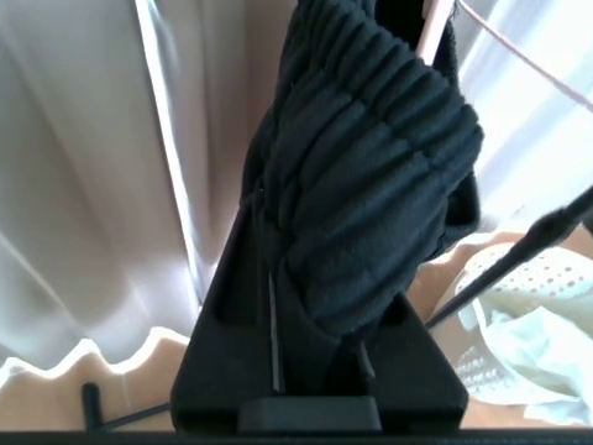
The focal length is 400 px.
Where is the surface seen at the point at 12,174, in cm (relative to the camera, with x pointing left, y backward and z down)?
(36.5, -48.4, -6.1)

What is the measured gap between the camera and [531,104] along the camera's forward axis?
78.1 centimetres

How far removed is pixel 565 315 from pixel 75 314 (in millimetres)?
1251

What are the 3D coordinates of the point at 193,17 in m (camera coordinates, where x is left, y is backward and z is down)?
(0.107, -0.403, -0.210)

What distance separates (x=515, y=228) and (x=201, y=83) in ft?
4.39

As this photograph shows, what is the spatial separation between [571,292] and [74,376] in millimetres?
1377

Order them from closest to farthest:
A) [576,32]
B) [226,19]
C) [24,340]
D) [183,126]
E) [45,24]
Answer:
[45,24], [226,19], [183,126], [576,32], [24,340]

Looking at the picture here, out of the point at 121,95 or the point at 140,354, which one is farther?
the point at 140,354

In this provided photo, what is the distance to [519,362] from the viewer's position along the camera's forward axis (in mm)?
1029

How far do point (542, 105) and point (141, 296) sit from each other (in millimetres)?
953

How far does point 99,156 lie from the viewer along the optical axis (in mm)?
528

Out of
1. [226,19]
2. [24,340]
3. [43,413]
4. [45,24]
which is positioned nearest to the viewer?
[45,24]

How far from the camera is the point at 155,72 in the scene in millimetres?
436

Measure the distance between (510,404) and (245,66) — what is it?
1.07 meters

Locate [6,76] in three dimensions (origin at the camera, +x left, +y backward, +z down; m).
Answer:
(0.297, -0.384, -0.151)

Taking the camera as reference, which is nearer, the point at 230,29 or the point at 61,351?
the point at 230,29

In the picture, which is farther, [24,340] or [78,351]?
[78,351]

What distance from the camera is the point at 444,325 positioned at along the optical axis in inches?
42.53

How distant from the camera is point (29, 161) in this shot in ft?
1.58

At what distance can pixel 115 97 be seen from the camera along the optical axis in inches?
17.85

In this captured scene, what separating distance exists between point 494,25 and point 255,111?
0.34 m

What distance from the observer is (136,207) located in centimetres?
63.7

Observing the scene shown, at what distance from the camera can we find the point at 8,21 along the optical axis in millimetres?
345
